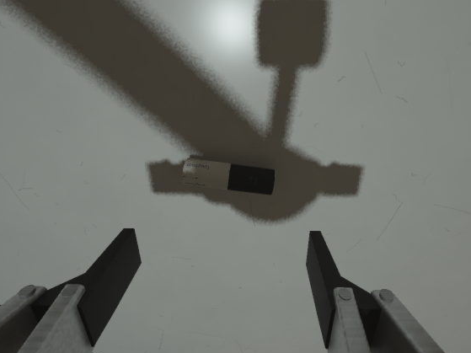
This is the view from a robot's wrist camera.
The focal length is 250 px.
How far must I translate sideways so my jaws align with the spot at pixel <357, 208> (cm)? 11 centimetres to the right.
Must the jaws be moved left so they line up with the spot at pixel <165, 195>? (Y/N) Y.
How far apart are the jaw tips and the battery seen at <228, 176> (cm)? Around 7 centimetres.
Can you tell me how I should move the hand, sideways, vertically and forward or back, to get to the spot at pixel <196, 96> (cm)? 3 centimetres to the left, then 6 centimetres up, then 8 centimetres forward.
What advance is still needed to bring the fingertips level with the spot at pixel <165, 195> (cm)? Around 9 centimetres.
